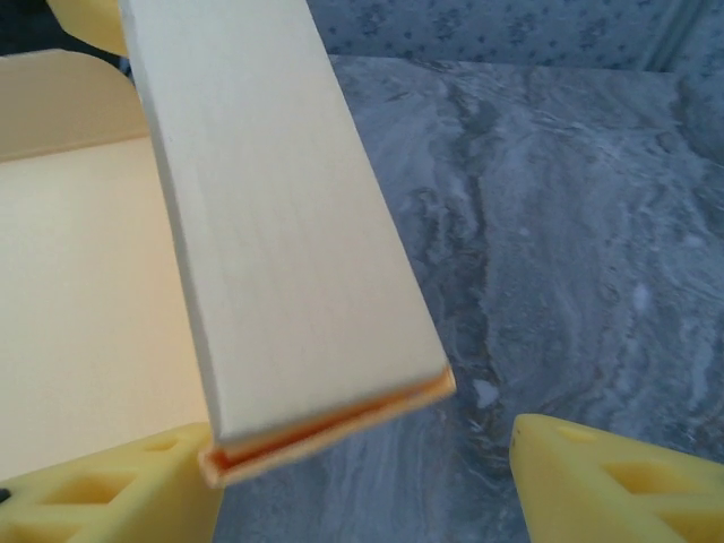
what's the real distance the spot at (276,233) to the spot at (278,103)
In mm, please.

Around 27 millimetres

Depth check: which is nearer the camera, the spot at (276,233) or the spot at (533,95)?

The spot at (276,233)

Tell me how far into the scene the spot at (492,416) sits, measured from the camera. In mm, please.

Around 303 millimetres

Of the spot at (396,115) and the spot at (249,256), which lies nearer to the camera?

The spot at (249,256)

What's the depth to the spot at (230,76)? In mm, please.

Around 83 millimetres

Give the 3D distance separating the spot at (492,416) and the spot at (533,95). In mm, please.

Around 476 millimetres

